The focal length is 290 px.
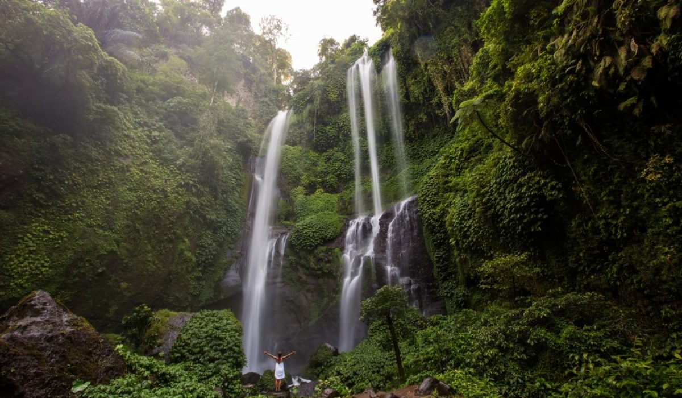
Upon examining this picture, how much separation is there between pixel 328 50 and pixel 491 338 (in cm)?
2870

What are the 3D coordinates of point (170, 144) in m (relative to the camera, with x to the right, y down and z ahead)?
(-8.93, -2.87, 15.04)

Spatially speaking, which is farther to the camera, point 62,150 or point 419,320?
point 62,150

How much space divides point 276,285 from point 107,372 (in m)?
10.8

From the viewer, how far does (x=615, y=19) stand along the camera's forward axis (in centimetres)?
480

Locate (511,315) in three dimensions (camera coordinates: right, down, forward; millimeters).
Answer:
(3526, 2411, 5941)

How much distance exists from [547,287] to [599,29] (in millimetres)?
5233

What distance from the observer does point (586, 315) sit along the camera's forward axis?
524 cm

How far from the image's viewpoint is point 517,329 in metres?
5.34

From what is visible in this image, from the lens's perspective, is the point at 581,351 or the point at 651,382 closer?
the point at 651,382

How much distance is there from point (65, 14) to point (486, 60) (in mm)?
15955

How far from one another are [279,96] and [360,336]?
24.4 metres

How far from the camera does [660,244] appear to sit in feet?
14.8

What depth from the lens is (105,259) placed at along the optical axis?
1061 centimetres

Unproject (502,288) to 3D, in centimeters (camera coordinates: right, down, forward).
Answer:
(410, 228, 732)

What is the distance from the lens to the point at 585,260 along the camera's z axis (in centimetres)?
593

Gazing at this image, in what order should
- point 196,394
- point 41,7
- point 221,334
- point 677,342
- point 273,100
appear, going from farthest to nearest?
point 273,100 → point 41,7 → point 221,334 → point 196,394 → point 677,342

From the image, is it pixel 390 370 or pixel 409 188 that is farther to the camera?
pixel 409 188

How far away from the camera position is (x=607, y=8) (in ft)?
16.0

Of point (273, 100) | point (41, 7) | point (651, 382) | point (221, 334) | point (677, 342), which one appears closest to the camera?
point (651, 382)

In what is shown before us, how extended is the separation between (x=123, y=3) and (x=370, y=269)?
25729 millimetres

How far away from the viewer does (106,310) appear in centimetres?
1057

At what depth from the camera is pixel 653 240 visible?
462 cm
